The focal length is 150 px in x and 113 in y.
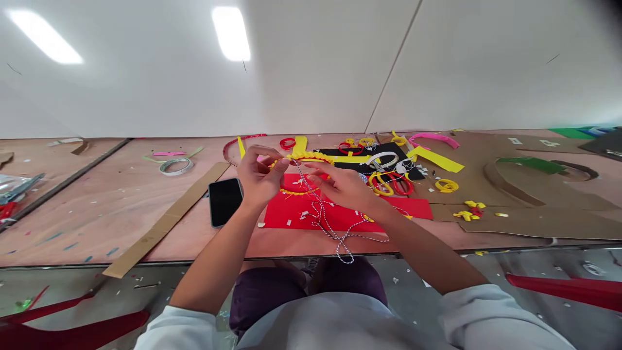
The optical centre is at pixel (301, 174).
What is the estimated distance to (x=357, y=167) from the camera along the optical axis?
1.628 feet

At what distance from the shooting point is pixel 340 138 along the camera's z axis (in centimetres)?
62.1

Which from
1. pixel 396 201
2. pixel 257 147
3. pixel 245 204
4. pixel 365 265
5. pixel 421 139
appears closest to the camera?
pixel 257 147

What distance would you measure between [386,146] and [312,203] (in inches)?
16.30

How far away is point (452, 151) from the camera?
0.561 meters

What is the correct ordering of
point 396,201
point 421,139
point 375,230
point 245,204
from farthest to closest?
point 421,139 > point 396,201 > point 375,230 > point 245,204

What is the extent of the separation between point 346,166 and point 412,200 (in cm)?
21.9

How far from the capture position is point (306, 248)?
31.2 cm

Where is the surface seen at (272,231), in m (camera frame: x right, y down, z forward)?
(-0.064, 0.169, 0.344)

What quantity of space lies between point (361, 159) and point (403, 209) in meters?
0.246

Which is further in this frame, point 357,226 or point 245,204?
point 357,226

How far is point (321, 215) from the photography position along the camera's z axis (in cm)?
36.7

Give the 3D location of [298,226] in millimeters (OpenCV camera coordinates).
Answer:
(-5, 156, 350)

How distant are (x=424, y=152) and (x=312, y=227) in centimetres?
50.8

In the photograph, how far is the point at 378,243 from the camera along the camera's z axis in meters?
0.322

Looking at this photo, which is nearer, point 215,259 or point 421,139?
point 215,259

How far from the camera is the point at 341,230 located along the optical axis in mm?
340

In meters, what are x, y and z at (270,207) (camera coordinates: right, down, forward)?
(-0.077, 0.111, 0.389)

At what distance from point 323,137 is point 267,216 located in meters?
0.459

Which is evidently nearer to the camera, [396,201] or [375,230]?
[375,230]

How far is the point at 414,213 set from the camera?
1.225 feet

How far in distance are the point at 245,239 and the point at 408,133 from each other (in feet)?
2.637

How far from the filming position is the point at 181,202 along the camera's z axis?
39.9 cm
